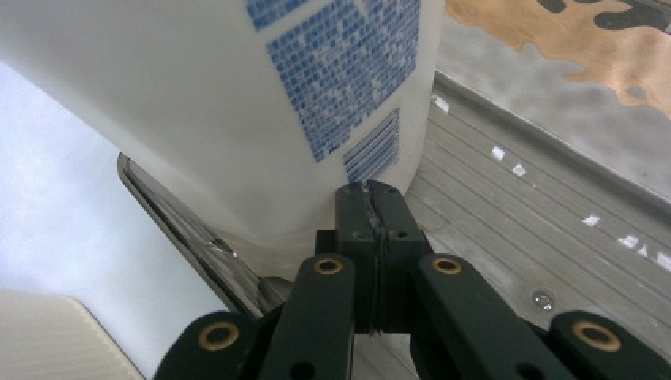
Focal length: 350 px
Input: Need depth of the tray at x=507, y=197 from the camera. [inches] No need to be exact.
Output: 6
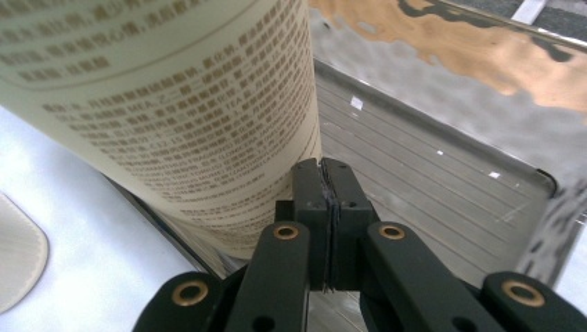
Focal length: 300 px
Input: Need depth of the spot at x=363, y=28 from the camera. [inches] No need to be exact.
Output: 7
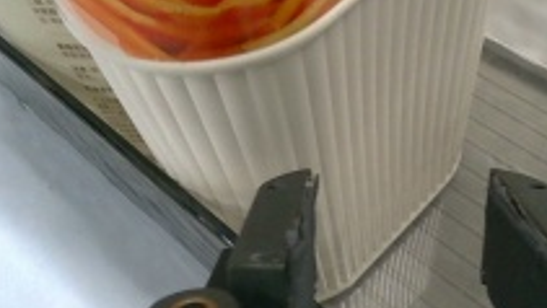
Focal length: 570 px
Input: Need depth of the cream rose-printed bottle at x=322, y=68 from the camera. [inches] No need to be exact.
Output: 4
